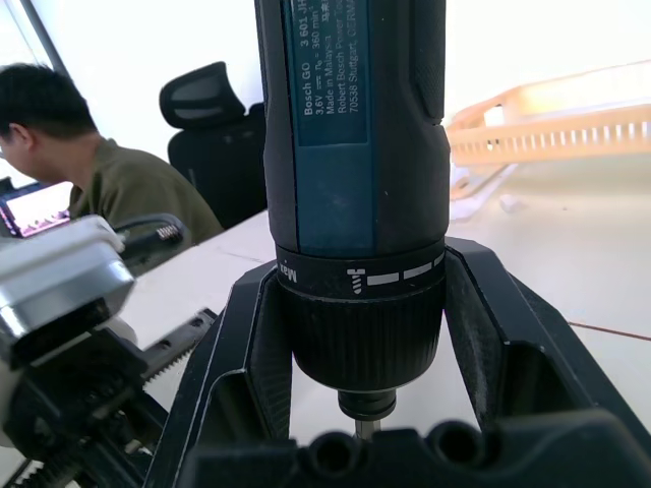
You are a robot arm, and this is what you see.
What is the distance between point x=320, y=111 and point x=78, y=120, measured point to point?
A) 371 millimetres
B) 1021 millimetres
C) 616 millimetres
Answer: B) 1021 millimetres
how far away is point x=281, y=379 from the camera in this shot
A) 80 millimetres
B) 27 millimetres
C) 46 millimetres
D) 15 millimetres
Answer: A) 80 millimetres
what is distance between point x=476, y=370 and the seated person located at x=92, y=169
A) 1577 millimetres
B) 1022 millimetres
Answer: B) 1022 millimetres
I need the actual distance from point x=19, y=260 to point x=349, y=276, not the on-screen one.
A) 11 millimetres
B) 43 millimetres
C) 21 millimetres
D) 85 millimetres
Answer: D) 85 millimetres
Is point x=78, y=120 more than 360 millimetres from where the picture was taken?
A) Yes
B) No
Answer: A) Yes
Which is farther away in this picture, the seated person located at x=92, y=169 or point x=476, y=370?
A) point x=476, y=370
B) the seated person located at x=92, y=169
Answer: B) the seated person located at x=92, y=169
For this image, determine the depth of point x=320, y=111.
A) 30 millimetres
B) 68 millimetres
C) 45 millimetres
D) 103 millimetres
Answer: B) 68 millimetres
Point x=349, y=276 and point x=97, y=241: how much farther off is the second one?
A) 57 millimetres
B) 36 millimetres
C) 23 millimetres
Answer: B) 36 millimetres
